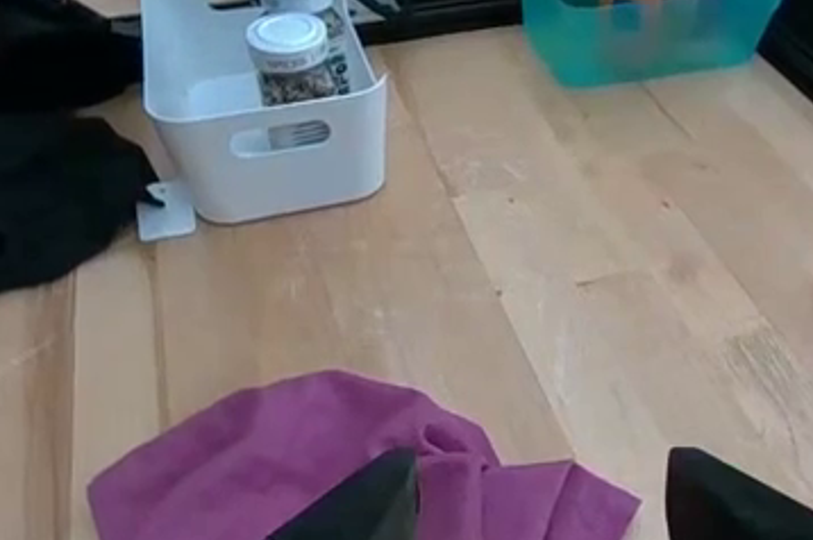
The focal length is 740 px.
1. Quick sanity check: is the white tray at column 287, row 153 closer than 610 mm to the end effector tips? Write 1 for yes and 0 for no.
1
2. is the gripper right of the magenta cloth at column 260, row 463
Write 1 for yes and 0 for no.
1
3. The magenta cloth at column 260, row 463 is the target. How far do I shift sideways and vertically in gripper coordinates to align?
Aligning the claw with the magenta cloth at column 260, row 463 in the gripper frame takes 106 mm to the left and 105 mm down.
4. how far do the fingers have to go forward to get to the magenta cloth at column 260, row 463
Along the tool axis, the magenta cloth at column 260, row 463 sits beyond the tool tip by 189 mm.
